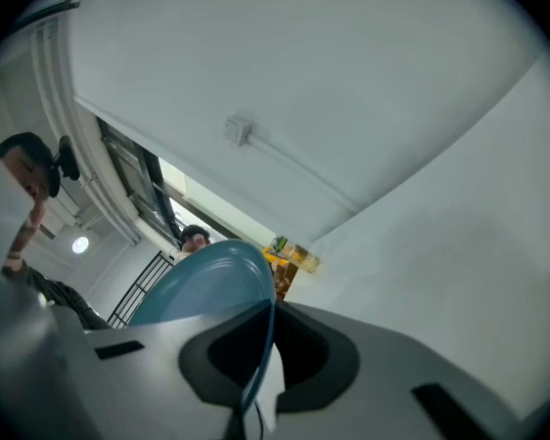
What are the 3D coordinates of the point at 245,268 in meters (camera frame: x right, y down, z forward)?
(-0.035, 0.056, 0.163)

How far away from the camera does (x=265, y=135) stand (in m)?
0.45

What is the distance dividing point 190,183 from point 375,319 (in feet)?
5.72

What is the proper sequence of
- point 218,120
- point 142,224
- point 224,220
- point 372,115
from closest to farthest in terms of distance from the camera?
1. point 372,115
2. point 218,120
3. point 224,220
4. point 142,224

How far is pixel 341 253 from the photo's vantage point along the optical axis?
41.6 centimetres

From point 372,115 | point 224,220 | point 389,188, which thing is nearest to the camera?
point 372,115

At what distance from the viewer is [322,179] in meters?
0.47

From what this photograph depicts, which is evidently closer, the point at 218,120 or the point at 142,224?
the point at 218,120

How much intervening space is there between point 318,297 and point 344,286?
0.331 feet

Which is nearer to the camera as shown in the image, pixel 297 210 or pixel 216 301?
pixel 216 301

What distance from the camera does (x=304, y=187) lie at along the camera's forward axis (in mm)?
524

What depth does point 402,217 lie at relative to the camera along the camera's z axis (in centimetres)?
26.0

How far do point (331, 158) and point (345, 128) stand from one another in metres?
0.10

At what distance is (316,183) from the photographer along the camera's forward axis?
0.49 m

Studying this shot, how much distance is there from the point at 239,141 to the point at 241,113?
0.09 metres

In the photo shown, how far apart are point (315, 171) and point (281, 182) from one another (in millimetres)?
140

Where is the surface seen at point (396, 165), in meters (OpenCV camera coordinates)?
(0.340, -0.155, 0.332)

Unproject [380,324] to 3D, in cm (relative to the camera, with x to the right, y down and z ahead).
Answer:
(17.0, 16.4, 17.3)

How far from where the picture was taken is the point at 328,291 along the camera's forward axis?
0.36 meters

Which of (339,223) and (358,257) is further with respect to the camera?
(339,223)

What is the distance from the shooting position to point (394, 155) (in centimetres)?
32.0

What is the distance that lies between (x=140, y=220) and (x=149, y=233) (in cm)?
61.2

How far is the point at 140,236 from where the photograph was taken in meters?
4.19
